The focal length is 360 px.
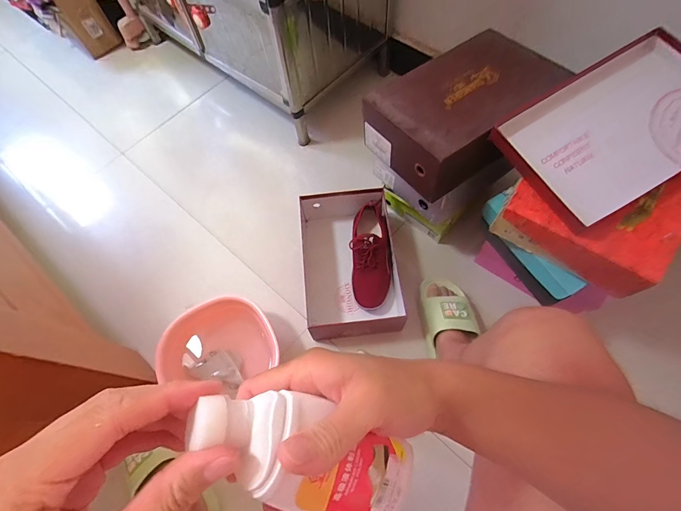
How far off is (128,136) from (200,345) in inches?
31.75

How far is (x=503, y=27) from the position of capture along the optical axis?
861mm

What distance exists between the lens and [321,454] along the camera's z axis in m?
0.161

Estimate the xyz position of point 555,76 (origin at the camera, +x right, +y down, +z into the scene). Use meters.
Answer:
(0.383, -0.319, 0.634)

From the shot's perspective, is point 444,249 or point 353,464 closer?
point 353,464

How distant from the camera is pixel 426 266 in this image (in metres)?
0.934

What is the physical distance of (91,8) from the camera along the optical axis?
47.86 inches

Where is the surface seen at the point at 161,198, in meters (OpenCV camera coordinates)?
(-0.506, -0.162, 1.004)

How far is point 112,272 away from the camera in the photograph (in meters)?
0.944

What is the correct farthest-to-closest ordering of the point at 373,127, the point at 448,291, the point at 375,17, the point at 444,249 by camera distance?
the point at 375,17
the point at 444,249
the point at 448,291
the point at 373,127

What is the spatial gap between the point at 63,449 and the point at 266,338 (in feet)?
2.156

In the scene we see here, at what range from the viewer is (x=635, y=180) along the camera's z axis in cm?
69.8

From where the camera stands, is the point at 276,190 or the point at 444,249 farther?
the point at 276,190

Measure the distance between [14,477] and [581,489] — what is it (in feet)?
0.954

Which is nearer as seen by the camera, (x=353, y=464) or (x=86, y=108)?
(x=353, y=464)

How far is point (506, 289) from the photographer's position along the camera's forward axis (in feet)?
2.831

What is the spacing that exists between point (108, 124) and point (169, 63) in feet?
1.122

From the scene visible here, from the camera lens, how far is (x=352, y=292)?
857 mm

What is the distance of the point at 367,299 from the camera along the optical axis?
816 millimetres

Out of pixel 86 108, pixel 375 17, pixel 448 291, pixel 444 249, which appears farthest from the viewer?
pixel 86 108

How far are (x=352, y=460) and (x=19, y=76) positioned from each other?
5.793ft

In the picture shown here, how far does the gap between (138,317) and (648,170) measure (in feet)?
3.857

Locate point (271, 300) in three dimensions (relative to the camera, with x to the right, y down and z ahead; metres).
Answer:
(-0.171, 0.111, 0.873)
